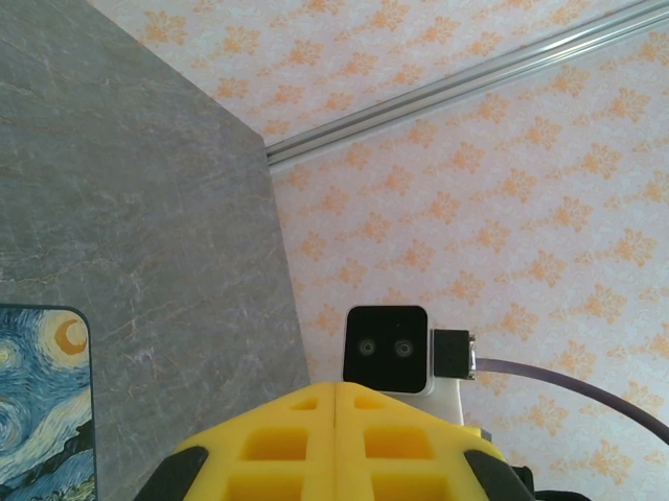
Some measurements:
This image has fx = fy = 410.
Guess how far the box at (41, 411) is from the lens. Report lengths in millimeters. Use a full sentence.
From the viewpoint of this photo, the box at (41, 411) is 206 millimeters away.
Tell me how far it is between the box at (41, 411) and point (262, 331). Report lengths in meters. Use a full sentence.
The distance separating the box at (41, 411) and point (262, 331) is roughly 0.381 meters.
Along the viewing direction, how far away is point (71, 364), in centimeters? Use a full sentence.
Along the camera's viewing axis, point (71, 364) is 22.7 centimeters out.
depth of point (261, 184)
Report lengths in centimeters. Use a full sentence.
Point (261, 184) lies at roughly 71.4 centimeters from the camera.
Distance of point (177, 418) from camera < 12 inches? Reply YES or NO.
NO
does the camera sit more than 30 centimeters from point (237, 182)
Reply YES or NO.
YES
